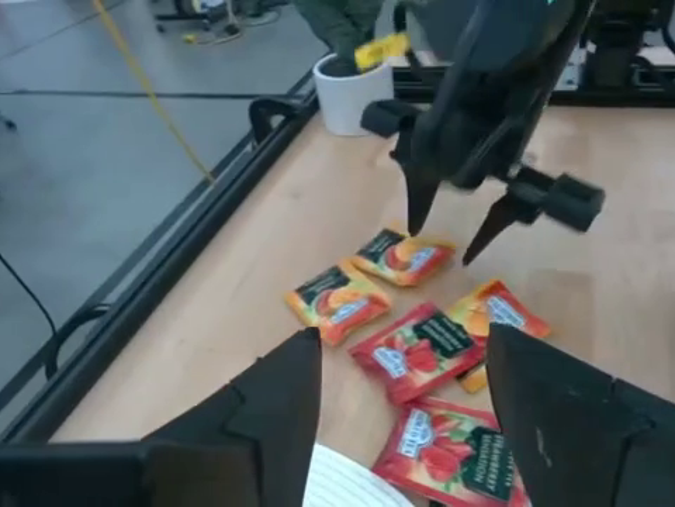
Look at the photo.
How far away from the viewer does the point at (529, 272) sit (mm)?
358 millimetres
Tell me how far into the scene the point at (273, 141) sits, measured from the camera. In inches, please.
22 inches
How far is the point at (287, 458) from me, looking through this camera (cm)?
7 centimetres
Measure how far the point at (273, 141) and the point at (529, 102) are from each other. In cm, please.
35 centimetres
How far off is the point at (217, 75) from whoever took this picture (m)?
3.34 metres
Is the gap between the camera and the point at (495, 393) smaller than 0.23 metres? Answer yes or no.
yes
